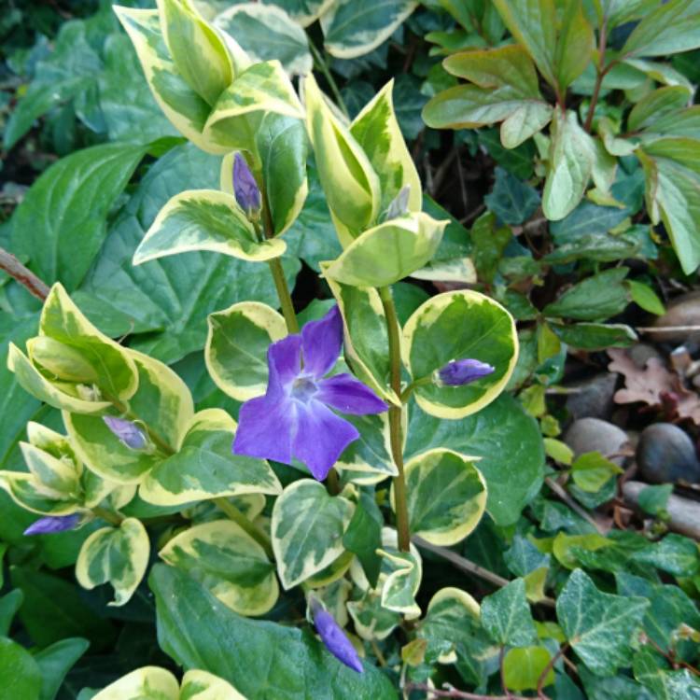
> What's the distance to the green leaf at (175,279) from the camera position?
Looks like 44.3 cm.
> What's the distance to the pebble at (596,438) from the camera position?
Looks like 45.8 cm.
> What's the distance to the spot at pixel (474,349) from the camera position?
Looks like 31.3 cm.
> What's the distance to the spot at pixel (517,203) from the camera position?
Looks like 43.0 cm.
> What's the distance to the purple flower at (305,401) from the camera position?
Looks like 30.5 cm.
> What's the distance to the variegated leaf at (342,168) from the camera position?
Looks like 26.0 cm.
